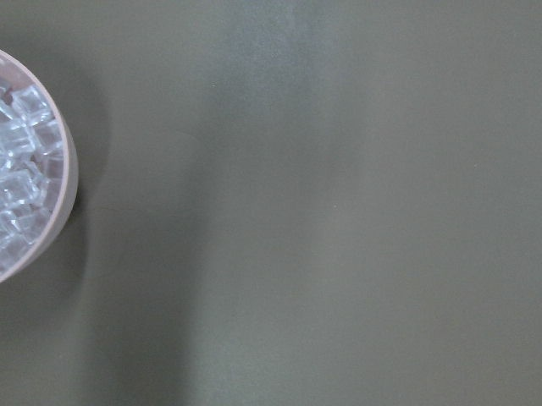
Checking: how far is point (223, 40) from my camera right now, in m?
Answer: About 0.411 metres
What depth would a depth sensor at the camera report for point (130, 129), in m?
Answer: About 0.392 metres
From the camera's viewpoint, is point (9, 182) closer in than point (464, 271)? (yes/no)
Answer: Yes
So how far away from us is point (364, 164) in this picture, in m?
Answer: About 0.414 metres
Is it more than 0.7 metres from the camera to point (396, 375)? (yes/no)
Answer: No
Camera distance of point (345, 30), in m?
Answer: About 0.427 metres
